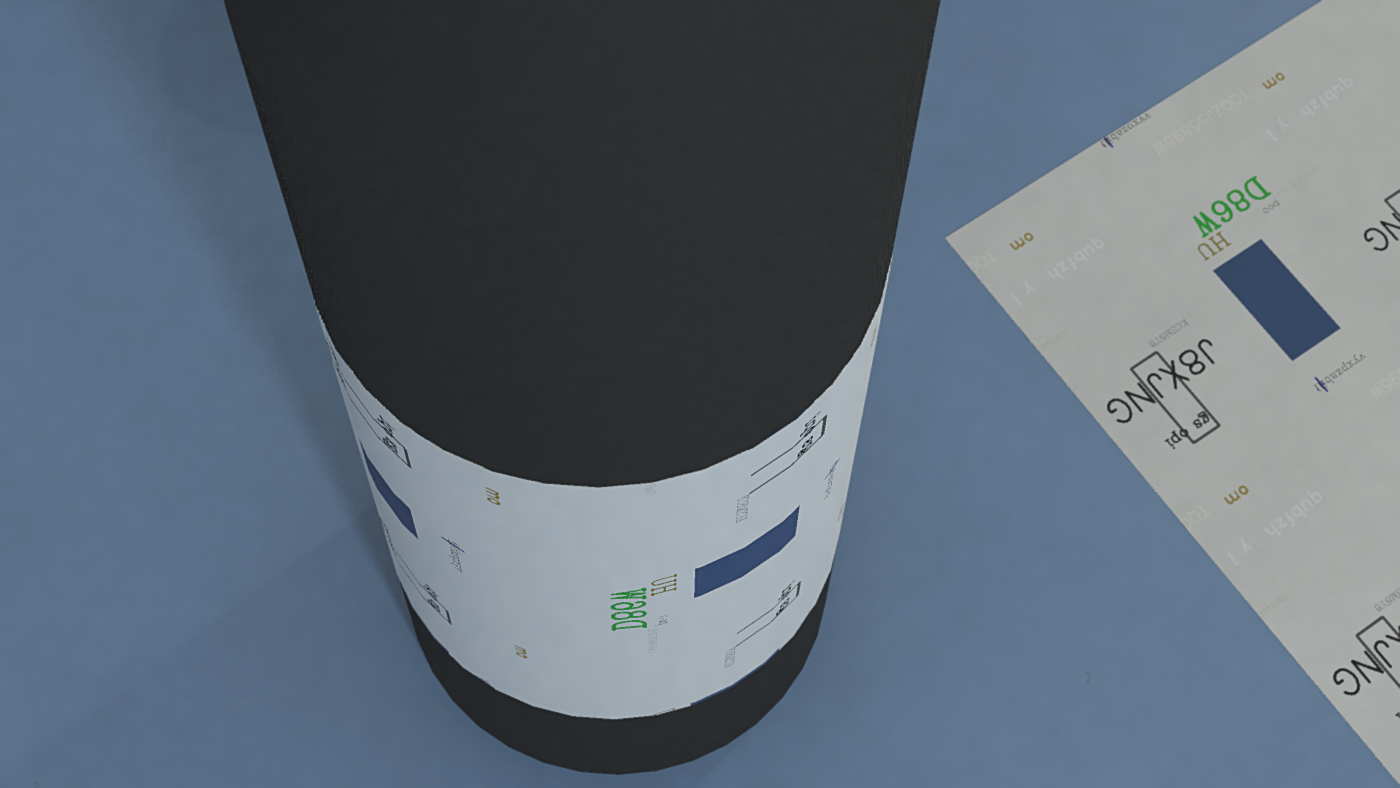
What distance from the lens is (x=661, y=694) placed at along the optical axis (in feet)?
1.40

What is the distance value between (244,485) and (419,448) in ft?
0.55

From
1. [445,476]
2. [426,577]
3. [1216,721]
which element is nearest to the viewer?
[445,476]

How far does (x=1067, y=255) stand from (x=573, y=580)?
195 mm

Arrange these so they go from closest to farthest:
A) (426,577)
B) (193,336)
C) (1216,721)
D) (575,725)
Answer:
1. (426,577)
2. (575,725)
3. (1216,721)
4. (193,336)

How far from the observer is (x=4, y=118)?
53.4cm

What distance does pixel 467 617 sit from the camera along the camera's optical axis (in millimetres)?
406

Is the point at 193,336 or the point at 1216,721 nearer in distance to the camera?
the point at 1216,721

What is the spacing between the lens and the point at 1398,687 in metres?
0.48

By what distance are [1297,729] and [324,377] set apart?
218mm

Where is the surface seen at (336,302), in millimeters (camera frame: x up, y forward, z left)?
(12, 315, 49)

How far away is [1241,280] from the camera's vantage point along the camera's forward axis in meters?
0.52

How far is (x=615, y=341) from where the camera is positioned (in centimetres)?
28.9

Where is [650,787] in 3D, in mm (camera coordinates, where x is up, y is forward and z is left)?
(-79, 472, 10)

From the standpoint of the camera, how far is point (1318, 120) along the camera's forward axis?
1.765ft

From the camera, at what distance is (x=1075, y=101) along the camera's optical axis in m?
0.54

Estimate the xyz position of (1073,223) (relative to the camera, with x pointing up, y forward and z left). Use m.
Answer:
(0.038, 0.526, -0.084)

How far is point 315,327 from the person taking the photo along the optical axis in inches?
20.20

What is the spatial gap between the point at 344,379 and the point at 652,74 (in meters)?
0.12

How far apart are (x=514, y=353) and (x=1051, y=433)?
234mm

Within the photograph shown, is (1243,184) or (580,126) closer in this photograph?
(580,126)

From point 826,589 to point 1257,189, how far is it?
14.9 cm

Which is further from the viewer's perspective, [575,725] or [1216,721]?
[1216,721]
